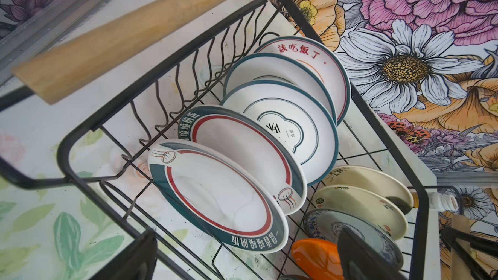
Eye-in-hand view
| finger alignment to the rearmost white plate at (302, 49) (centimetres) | 9 to the right, 7 up |
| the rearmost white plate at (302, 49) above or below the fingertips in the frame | above |
